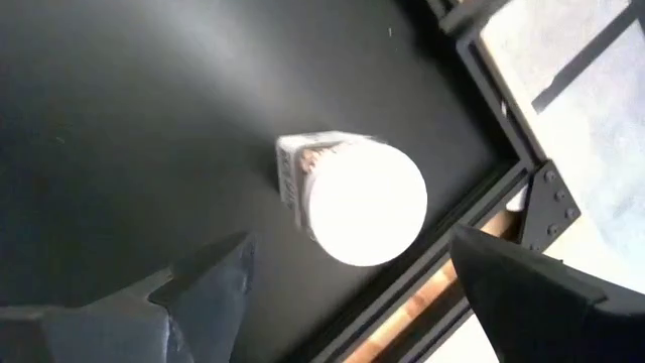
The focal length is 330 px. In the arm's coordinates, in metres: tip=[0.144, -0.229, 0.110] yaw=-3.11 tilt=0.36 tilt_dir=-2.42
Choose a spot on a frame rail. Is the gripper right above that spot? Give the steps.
Frame rail: at (484, 218)
Where the gripper would land: (352, 232)
Error right in the image ~ 0.137 m
Error up in the image ~ -0.024 m (measured in the arm's xy plane; from this camera angle, the point appears above the landing spot)
Image right, in the arm's axes = (cos(yaw), sin(yaw)) = (cos(-3.11), sin(-3.11)) = (-1.000, -0.032)
Image up, in the arm's axes = (-sin(yaw), cos(yaw)) = (0.032, -1.000)
Move = error right * image right + error up * image up = 0.137 * (-1.000, -0.032) + (-0.024) * (0.032, -1.000) = (-0.138, 0.020) m
Goal = tip + move = (0.144, -0.229) + (-0.138, 0.020) = (0.006, -0.209) m
Length of the move = sqrt((-0.138)**2 + 0.020**2) = 0.139 m
Lined up (within 0.02 m)? 0.139 >= 0.02, so no
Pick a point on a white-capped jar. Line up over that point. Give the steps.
White-capped jar: at (364, 206)
Where the gripper would land: (352, 232)
Error right in the image ~ 0.004 m
Error up in the image ~ 0.009 m
Image right, in the arm's axes = (cos(yaw), sin(yaw)) = (cos(-3.11), sin(-3.11)) = (-1.000, -0.032)
Image up, in the arm's axes = (-sin(yaw), cos(yaw)) = (0.032, -1.000)
Move = error right * image right + error up * image up = 0.004 * (-1.000, -0.032) + 0.009 * (0.032, -1.000) = (-0.004, -0.009) m
Goal = tip + move = (0.144, -0.229) + (-0.004, -0.009) = (0.140, -0.238) m
Length of the move = sqrt((-0.004)**2 + (-0.009)**2) = 0.010 m
Lined up to begin with (within 0.02 m)? 0.010 < 0.02, so yes
